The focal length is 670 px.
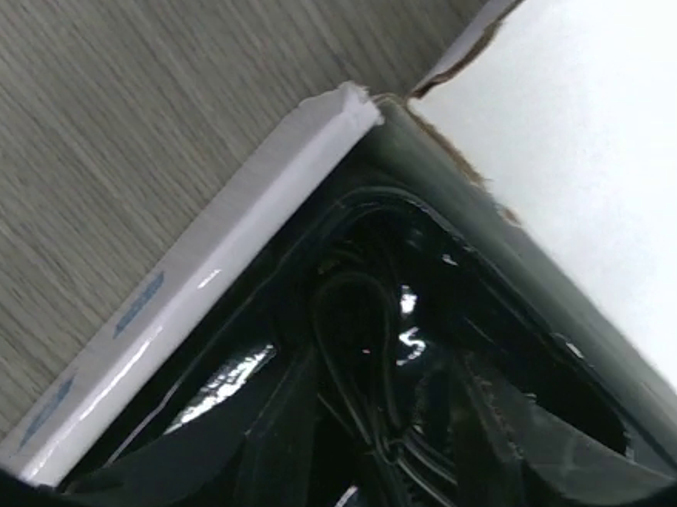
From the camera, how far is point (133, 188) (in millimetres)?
167

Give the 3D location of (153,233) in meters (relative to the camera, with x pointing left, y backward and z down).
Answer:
(0.046, -0.171, -0.005)

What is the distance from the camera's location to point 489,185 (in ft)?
0.42

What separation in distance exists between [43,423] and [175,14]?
0.317 feet

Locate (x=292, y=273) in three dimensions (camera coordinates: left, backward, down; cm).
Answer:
(1.0, -14.6, 0.4)

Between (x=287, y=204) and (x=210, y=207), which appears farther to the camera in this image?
(x=210, y=207)

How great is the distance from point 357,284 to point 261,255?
0.104 feet

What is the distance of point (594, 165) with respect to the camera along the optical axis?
13.3 centimetres

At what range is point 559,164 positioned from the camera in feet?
0.43

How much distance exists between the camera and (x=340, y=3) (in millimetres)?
173

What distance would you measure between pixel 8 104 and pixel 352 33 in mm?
83

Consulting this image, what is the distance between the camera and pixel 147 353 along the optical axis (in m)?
0.12

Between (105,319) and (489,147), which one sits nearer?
(489,147)

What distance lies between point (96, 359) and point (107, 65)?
68mm

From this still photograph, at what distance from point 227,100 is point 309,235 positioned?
0.161 ft

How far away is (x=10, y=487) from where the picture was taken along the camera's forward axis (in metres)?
0.03

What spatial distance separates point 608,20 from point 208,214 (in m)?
0.09

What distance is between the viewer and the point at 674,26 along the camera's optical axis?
130 millimetres

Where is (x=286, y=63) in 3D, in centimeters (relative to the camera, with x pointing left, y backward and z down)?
(1.3, -17.2, -4.8)

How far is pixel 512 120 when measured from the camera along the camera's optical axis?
4.97 inches
